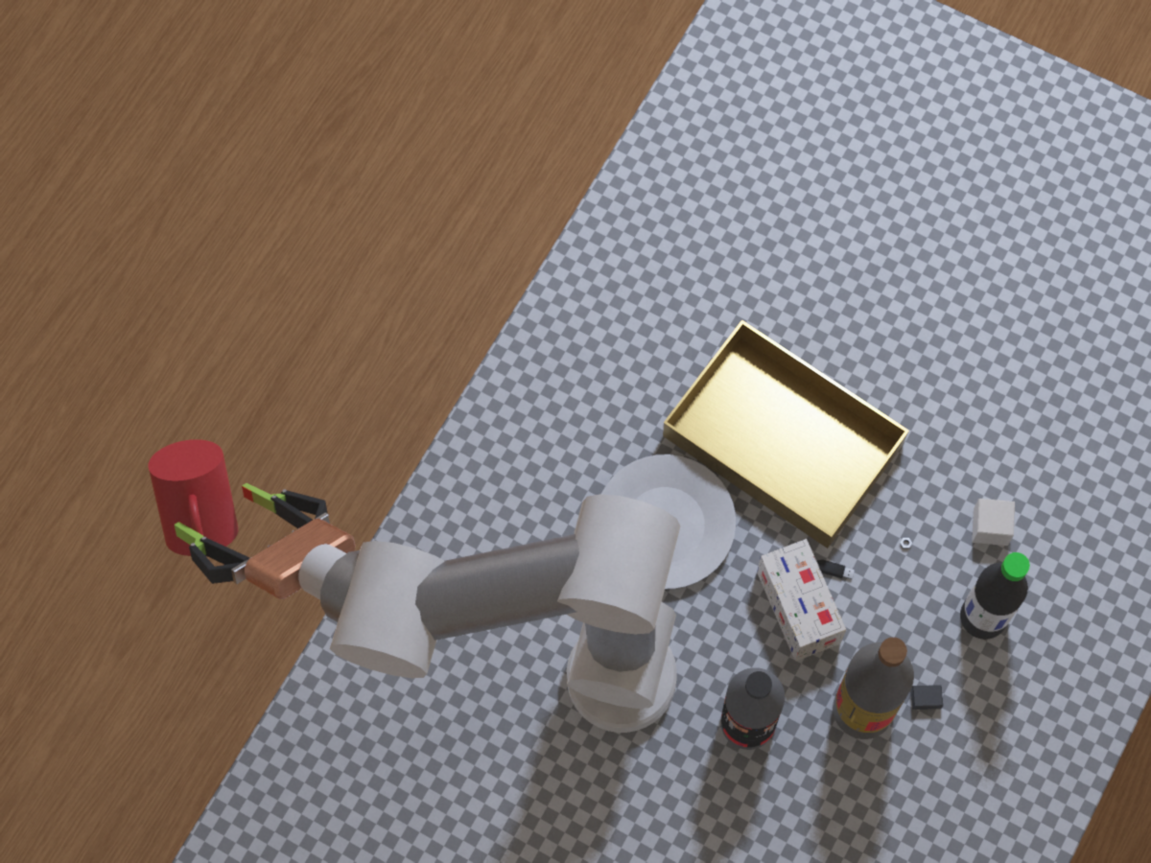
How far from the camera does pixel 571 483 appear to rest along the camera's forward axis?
2707 mm

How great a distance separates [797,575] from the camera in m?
2.585

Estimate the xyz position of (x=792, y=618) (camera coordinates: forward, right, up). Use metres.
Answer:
(2.567, 0.266, -0.229)

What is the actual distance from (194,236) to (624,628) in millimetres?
1823

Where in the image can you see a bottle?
(752,708)

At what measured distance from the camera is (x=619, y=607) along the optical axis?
207.8 cm

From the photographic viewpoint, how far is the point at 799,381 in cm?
274.6

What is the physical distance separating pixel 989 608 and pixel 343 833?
82.7cm

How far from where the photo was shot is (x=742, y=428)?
107.31 inches

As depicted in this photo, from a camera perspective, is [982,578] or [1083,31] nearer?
[982,578]

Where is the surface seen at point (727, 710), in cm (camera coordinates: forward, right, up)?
(247.7, 17.9, -32.9)

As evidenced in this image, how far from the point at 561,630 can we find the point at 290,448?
1.081 metres

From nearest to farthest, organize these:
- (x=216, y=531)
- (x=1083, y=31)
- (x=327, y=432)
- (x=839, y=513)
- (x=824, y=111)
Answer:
(x=216, y=531) → (x=839, y=513) → (x=824, y=111) → (x=327, y=432) → (x=1083, y=31)

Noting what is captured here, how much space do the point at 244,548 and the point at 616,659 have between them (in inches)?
51.93

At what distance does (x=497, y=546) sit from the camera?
8.794 feet

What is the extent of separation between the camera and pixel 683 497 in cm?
269.4

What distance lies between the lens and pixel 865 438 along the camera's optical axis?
271.8 centimetres

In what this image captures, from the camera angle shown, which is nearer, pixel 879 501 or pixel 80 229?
pixel 879 501
